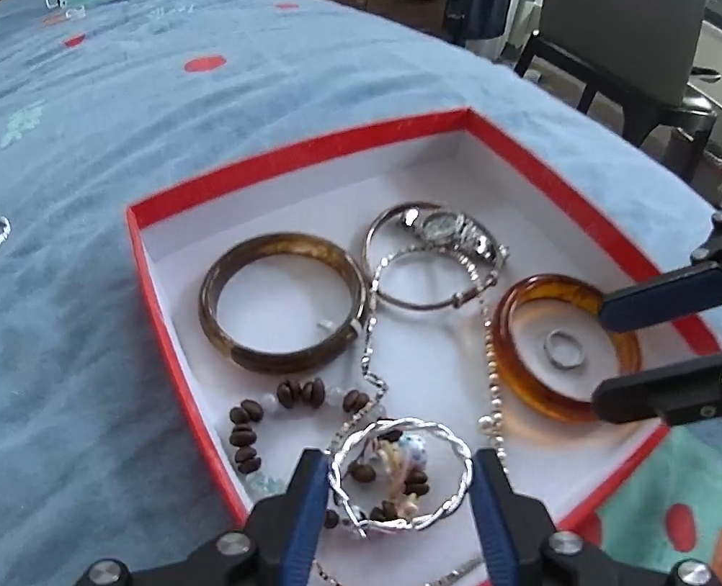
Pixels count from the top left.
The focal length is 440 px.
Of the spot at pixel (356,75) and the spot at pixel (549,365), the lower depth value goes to the spot at pixel (549,365).
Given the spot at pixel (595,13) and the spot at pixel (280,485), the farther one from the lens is the spot at pixel (595,13).
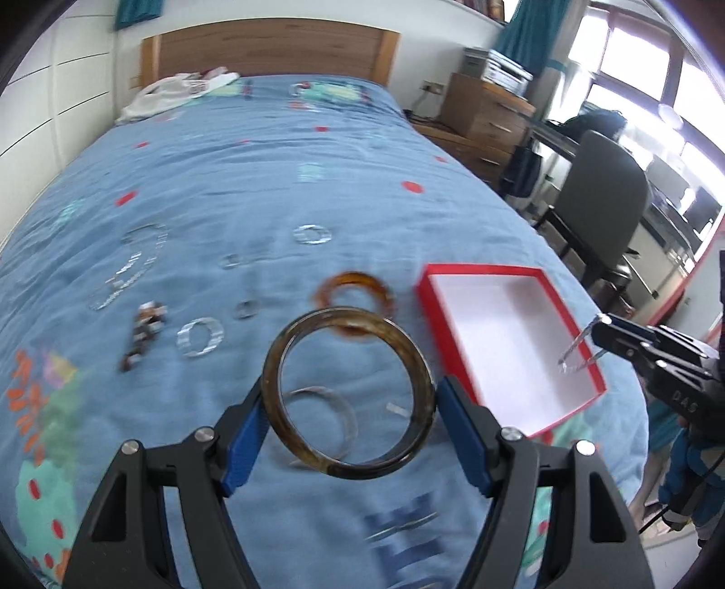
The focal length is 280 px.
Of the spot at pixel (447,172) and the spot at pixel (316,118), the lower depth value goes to the spot at pixel (447,172).
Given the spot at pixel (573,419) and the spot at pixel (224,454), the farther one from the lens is the spot at pixel (573,419).
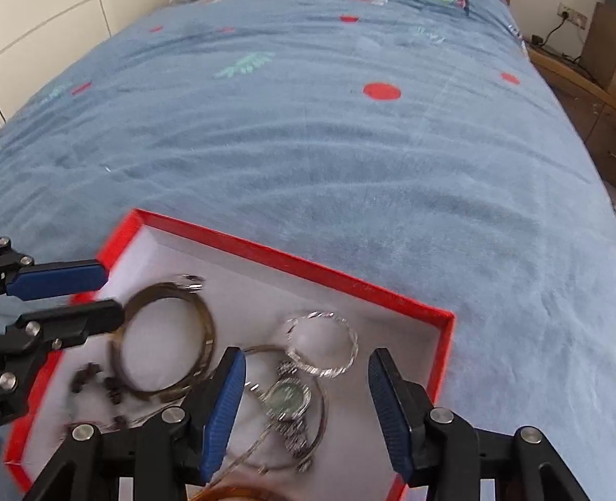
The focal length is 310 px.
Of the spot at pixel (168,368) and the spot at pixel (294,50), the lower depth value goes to the spot at pixel (168,368).
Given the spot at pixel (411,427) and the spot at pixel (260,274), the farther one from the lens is the spot at pixel (260,274).
